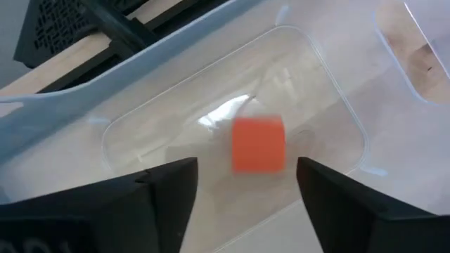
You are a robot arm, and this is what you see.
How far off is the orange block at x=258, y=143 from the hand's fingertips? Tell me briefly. roughly 43 mm
